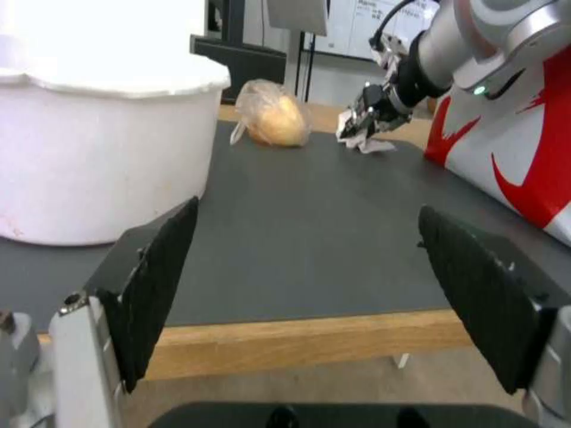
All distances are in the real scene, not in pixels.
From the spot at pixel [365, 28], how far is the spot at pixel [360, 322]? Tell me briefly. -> I'd say 3.281 metres.
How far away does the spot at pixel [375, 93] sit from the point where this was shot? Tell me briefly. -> I'd estimate 0.432 metres.
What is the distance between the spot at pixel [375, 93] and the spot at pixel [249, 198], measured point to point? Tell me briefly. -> Somewhere around 0.249 metres.
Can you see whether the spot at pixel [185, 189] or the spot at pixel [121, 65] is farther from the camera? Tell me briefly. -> The more distant is the spot at pixel [121, 65].
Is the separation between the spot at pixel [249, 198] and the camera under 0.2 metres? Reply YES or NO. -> NO
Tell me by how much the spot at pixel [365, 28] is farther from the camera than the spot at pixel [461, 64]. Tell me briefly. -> About 2.664 metres further away.
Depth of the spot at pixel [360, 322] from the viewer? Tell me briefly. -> 0.193 metres or so.
